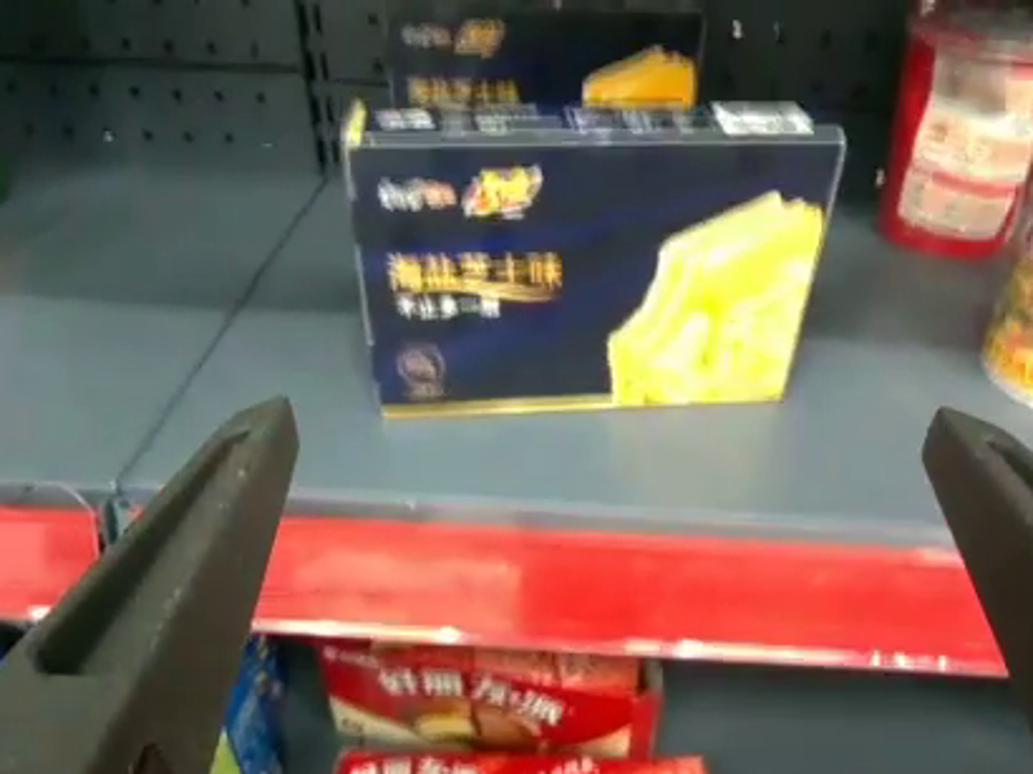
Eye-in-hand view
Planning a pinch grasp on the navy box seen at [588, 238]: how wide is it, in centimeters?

10.8 cm

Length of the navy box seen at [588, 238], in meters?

0.160 m

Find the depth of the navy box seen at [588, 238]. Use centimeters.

27.9 cm

